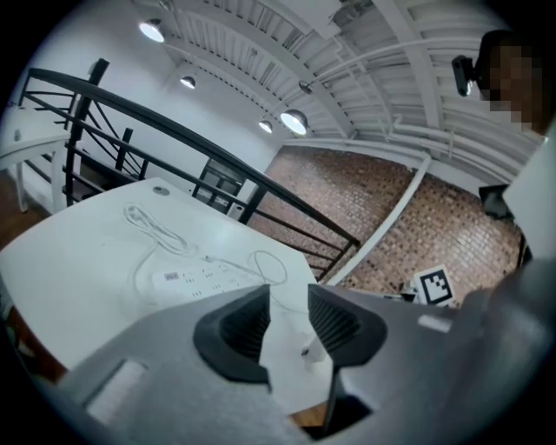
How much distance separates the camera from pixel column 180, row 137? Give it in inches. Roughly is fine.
approximately 20 in
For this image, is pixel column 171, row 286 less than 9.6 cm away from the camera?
no
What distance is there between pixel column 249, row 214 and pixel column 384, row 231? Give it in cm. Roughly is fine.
approximately 154 cm
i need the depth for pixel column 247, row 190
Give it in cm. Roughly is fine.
approximately 559 cm
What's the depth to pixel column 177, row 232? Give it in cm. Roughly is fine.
approximately 29 cm
